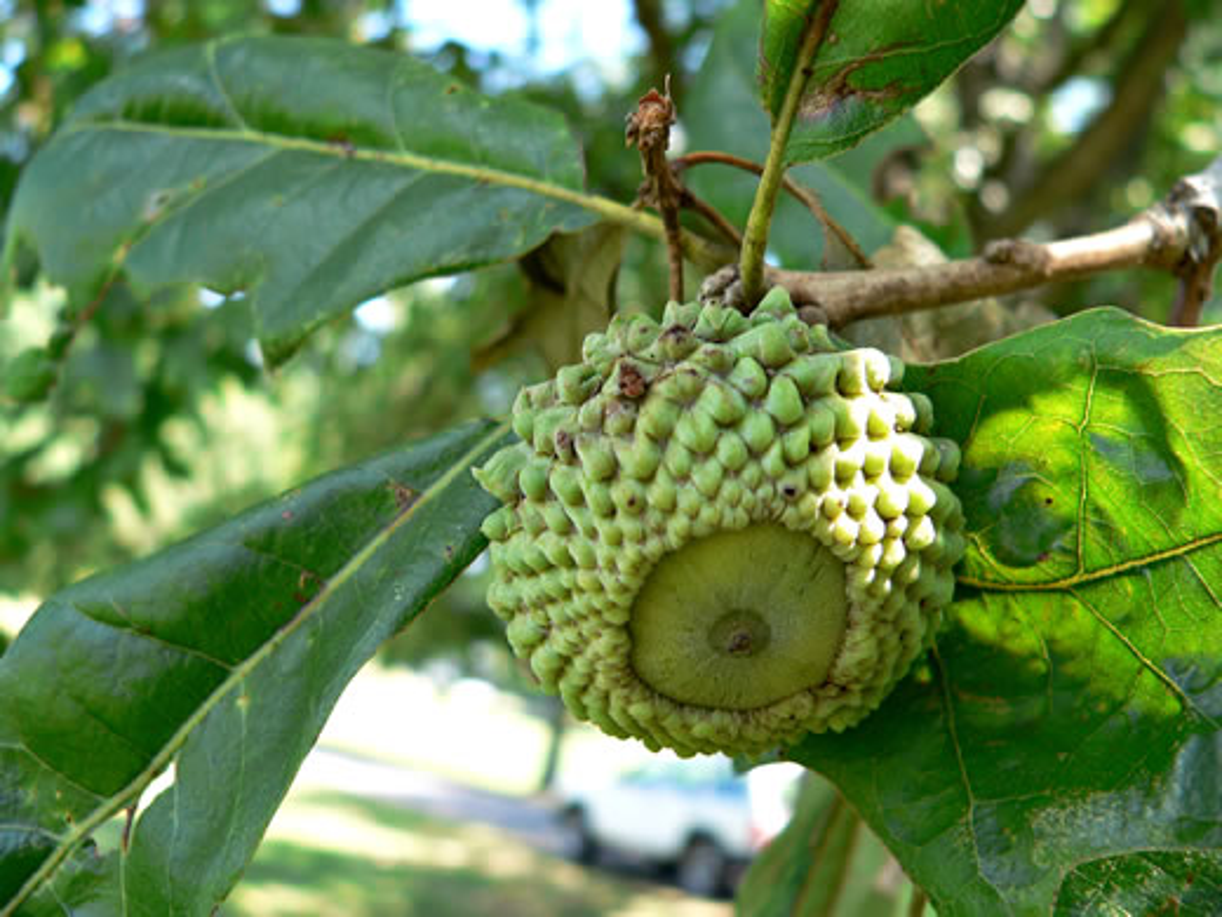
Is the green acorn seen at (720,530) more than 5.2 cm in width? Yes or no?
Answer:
No
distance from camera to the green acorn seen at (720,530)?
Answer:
12.1 cm
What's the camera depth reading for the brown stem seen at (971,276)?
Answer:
12.8 cm
